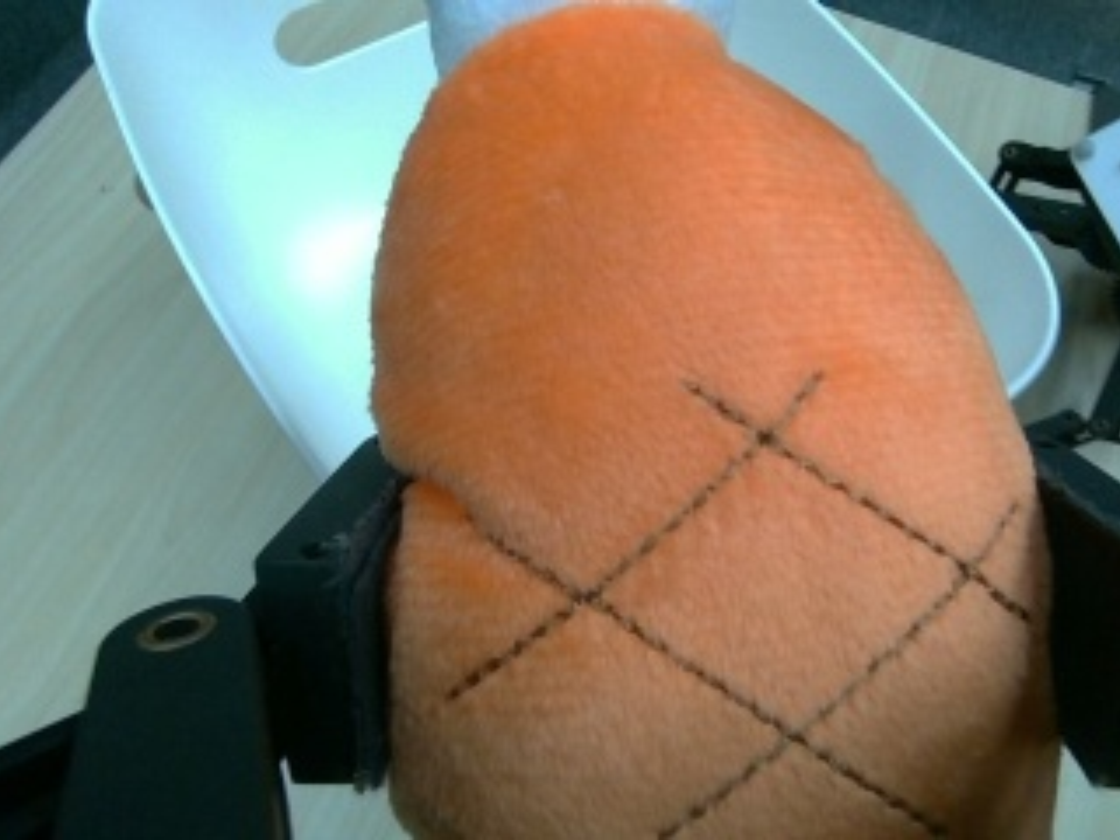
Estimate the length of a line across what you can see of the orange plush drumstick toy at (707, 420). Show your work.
Actual size ≈ 5.8 cm
Opposite edges: (379, 420), (1013, 420)
Size in pixels = 1013 − 379 = 634 px
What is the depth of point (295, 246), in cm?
33.7
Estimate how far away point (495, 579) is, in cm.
6.1
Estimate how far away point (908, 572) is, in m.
0.060
